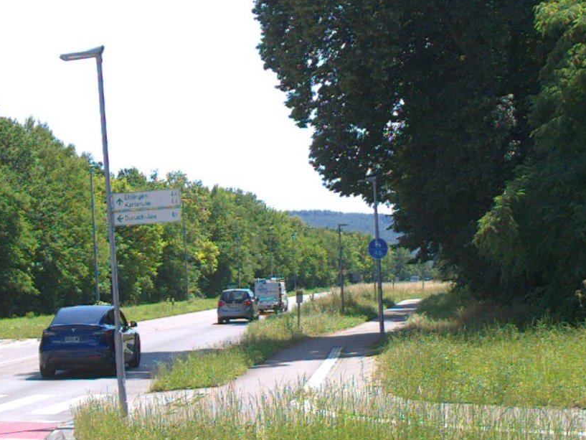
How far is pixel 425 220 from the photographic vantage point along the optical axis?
129ft

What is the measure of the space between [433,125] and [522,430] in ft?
95.8

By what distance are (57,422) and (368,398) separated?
6872mm

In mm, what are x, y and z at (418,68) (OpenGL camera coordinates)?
(4125, 4755, -39183)

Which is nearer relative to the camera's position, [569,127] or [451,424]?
[451,424]

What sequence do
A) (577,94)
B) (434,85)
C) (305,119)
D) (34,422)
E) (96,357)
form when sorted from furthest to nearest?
(434,85) > (305,119) > (577,94) > (96,357) > (34,422)

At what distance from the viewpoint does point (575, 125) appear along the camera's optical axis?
28473mm

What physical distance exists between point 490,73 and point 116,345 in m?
16.1

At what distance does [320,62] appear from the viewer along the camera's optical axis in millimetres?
38020

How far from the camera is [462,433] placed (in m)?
8.63

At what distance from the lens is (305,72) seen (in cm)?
3691

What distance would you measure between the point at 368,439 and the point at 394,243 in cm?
3201

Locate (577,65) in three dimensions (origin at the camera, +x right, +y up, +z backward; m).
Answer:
(6.94, 3.59, -29.47)

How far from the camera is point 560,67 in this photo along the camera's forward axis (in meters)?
29.7

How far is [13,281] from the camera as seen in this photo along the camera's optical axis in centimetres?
7731

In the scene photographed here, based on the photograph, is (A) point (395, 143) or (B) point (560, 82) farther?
(A) point (395, 143)

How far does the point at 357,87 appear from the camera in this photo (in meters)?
34.7

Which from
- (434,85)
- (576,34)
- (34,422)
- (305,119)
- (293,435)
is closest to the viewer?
(293,435)

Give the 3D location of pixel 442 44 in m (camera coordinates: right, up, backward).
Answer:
(4.79, 5.38, -38.31)

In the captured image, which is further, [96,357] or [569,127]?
[569,127]

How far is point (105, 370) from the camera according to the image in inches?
1114

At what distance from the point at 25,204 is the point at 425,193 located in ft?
145

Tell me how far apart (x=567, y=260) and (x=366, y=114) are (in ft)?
29.7
